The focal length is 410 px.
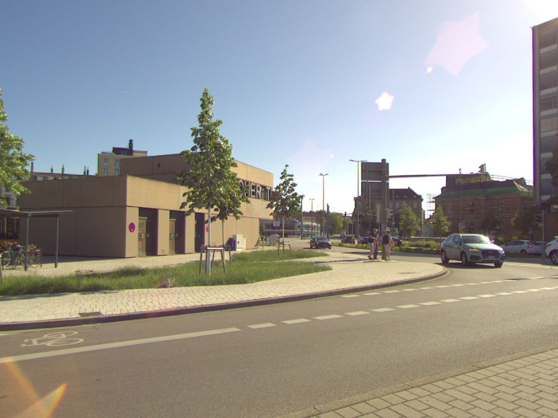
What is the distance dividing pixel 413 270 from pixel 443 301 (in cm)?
640

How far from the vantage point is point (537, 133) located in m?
76.3

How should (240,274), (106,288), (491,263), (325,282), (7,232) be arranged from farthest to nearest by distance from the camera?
(7,232) > (491,263) > (240,274) > (325,282) > (106,288)

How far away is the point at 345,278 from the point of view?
12166 millimetres

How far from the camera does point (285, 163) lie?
1048 inches

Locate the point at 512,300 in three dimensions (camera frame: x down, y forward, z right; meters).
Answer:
(1.84, 8.80, 4.85)

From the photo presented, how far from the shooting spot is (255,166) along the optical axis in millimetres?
39661

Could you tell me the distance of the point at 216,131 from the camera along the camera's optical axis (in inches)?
533

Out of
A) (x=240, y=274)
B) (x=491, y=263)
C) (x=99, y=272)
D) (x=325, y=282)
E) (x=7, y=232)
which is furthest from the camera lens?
(x=7, y=232)

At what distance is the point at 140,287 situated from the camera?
10.7 metres

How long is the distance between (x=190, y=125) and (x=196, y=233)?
17628mm

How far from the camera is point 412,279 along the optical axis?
13.2m

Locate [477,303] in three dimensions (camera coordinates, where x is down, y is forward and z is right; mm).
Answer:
(1839, 8501, 4002)

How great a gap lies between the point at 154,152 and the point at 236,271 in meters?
23.5

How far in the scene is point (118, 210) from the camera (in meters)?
22.8

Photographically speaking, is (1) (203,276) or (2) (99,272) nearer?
(1) (203,276)

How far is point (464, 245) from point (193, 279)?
49.4ft

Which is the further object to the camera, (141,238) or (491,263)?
(141,238)

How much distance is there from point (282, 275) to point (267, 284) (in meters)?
2.75

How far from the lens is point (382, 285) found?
456 inches

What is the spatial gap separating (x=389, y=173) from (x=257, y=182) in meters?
16.0

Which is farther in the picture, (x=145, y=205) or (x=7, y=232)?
(x=7, y=232)

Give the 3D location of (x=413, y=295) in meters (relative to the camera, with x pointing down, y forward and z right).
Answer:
(1.89, 9.51, 3.06)
